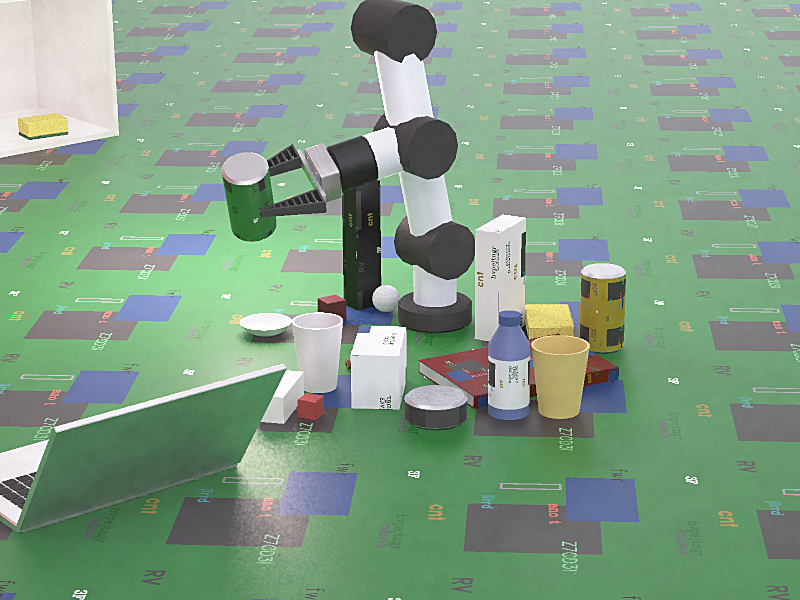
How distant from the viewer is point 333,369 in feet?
8.84

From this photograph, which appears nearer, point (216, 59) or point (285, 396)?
point (285, 396)

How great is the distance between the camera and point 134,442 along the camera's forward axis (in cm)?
225.3

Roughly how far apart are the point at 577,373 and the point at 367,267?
1.815 feet

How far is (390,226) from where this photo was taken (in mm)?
3484

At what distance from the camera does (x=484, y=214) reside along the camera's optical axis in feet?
11.66

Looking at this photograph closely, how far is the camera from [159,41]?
16.984ft

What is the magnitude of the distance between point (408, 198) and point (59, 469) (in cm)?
86.6

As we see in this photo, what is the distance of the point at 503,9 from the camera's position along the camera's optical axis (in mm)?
5604

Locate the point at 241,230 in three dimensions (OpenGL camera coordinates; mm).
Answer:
(-226, 99, -2746)

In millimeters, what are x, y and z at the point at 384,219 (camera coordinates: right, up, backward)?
(-28, 148, -3527)

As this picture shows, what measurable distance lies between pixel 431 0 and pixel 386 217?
2344 mm

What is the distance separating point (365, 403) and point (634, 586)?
2.024 ft

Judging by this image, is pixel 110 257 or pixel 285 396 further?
pixel 110 257

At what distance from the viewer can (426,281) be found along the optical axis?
293.2cm

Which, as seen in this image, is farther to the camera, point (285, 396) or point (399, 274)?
point (399, 274)

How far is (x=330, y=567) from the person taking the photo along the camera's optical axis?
2.18 m

